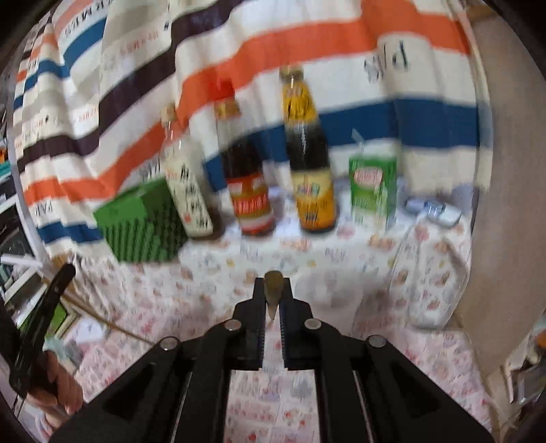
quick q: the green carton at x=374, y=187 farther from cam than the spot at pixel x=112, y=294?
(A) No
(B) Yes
(A)
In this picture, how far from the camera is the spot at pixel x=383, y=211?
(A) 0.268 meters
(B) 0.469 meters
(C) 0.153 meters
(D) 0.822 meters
(A)
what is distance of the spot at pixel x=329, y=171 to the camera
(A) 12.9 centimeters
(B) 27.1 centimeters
(B)
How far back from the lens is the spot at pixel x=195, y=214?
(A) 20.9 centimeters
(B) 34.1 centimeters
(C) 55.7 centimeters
(B)
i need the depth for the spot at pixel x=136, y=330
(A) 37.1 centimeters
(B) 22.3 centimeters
(A)
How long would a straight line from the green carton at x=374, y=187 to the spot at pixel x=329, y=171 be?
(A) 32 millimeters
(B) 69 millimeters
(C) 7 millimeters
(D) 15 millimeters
(B)
